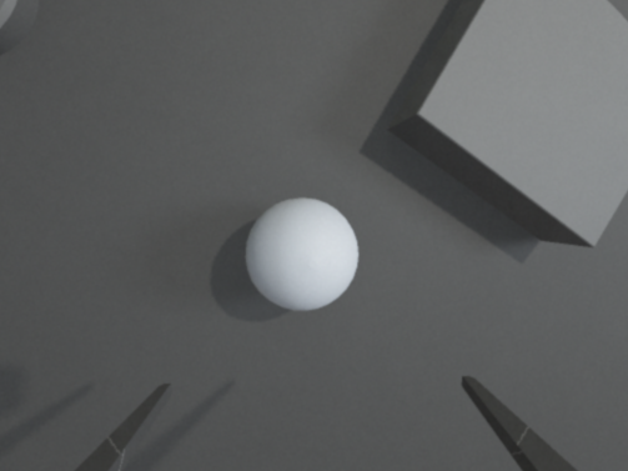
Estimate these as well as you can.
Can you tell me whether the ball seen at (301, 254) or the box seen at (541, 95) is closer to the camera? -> the ball
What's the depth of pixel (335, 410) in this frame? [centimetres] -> roughly 26.9 centimeters
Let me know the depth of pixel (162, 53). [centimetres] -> roughly 22.0 centimeters
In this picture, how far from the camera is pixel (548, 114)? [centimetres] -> roughly 22.7 centimeters
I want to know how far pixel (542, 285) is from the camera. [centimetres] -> roughly 29.7 centimeters
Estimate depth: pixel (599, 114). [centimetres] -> roughly 23.5 centimeters
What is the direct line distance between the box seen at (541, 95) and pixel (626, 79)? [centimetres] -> roughly 7.2 centimeters
